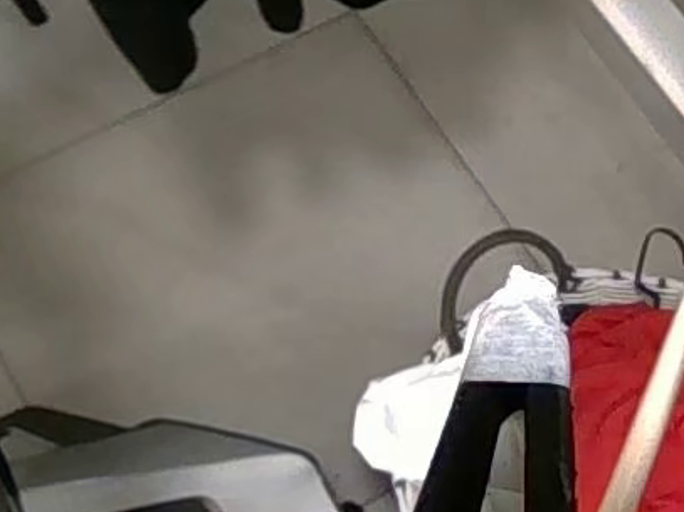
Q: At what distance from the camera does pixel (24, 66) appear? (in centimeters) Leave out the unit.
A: 162.0
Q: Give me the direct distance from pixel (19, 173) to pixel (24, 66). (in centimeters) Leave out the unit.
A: 16.6
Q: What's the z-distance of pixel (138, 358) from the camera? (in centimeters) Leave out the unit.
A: 141.2
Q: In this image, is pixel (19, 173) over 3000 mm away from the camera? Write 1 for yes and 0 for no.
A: 0
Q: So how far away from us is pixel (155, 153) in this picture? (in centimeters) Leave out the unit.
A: 153.4
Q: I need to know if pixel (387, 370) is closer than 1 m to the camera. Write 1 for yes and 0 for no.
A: 0
